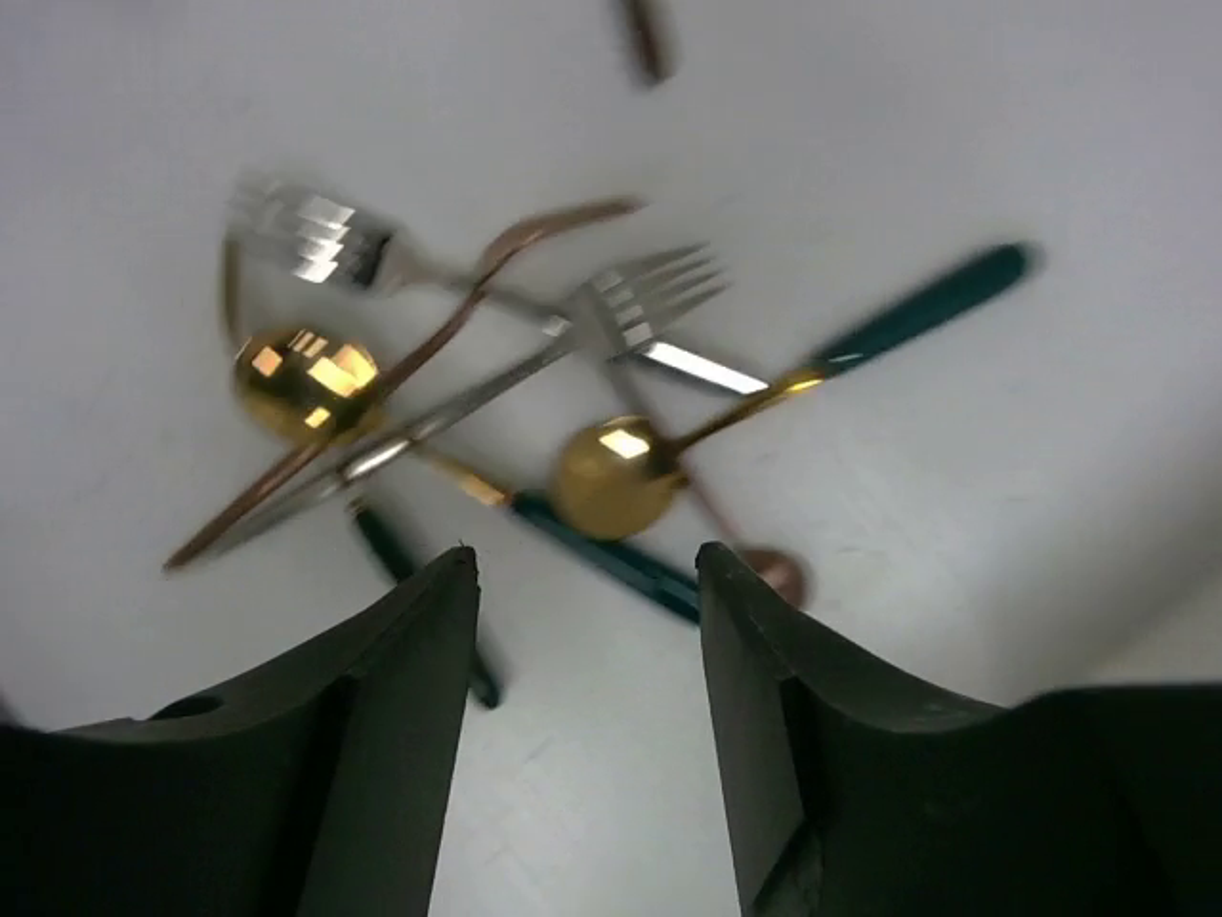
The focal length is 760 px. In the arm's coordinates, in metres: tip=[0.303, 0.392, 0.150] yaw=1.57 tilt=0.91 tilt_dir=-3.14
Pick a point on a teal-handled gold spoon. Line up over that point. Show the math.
Teal-handled gold spoon: pixel (615, 478)
Where the gripper would land: (600, 532)
Error right in the image ≈ 0.005 m
Error up in the image ≈ 0.018 m
Image right, in the arm's axes = (cos(yaw), sin(yaw)) = (cos(1.57), sin(1.57)) = (0.001, 1.000)
Image up, in the arm's axes = (-sin(yaw), cos(yaw)) = (-1.000, 0.001)
Move = error right × image right + error up × image up = 0.005 × (0.001, 1.000) + 0.018 × (-1.000, 0.001) = (-0.018, 0.005) m
Target = tip + move = (0.303, 0.392) + (-0.018, 0.005) = (0.285, 0.397) m
Length of the move = √((-0.018)² + 0.005²) = 0.019 m
Lined up already (within 0.02 m)? 0.019 < 0.02, so yes
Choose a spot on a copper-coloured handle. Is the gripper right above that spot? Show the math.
Copper-coloured handle: pixel (487, 268)
Where the gripper would land: (600, 532)
Error right in the image ≈ -0.039 m
Error up in the image ≈ 0.092 m
Image right, in the arm's axes = (cos(yaw), sin(yaw)) = (cos(1.57), sin(1.57)) = (0.001, 1.000)
Image up, in the arm's axes = (-sin(yaw), cos(yaw)) = (-1.000, 0.001)
Move = error right × image right + error up × image up = -0.039 × (0.001, 1.000) + 0.092 × (-1.000, 0.001) = (-0.092, -0.039) m
Target = tip + move = (0.303, 0.392) + (-0.092, -0.039) = (0.211, 0.353) m
Length of the move = √((-0.092)² + (-0.039)²) = 0.100 m
Lined up (within 0.02 m)? 0.100 ≥ 0.02, so no
